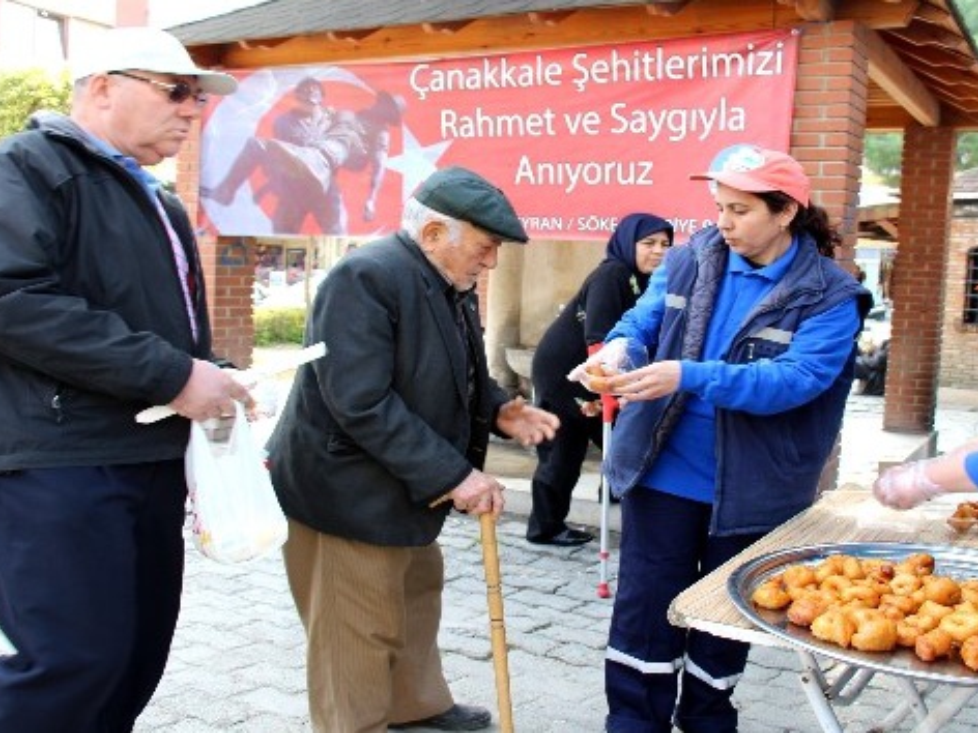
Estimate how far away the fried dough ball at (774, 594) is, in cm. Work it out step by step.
Opposite edges: (751, 599), (792, 599)
Actual span: about 8.7 cm
Span in the image = 792 - 751 = 41 px
Focal length: about 1100 px
Distance = focal length * actual span / span in the image = 1100 * 8.7 / 41 = 233.4 cm
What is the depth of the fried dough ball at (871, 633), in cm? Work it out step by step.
Opposite edges: (850, 637), (898, 637)
Actual span: about 8.9 cm
Span in the image = 898 - 850 = 48 px
Distance = focal length * actual span / span in the image = 1100 * 8.9 / 48 = 204.0 cm
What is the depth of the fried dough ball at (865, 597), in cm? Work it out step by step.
Opposite edges: (840, 593), (883, 596)
Actual span: about 9.0 cm
Span in the image = sqrt((883 - 840)^2 + (596 - 593)^2) = 43 px
Distance = focal length * actual span / span in the image = 1100 * 9.0 / 43 = 230.2 cm
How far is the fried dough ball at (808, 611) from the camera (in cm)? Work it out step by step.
Opposite edges: (790, 623), (821, 596)
Actual span: about 8.2 cm
Span in the image = sqrt((821 - 790)^2 + (623 - 596)^2) = 41 px
Distance = focal length * actual span / span in the image = 1100 * 8.2 / 41 = 220.0 cm
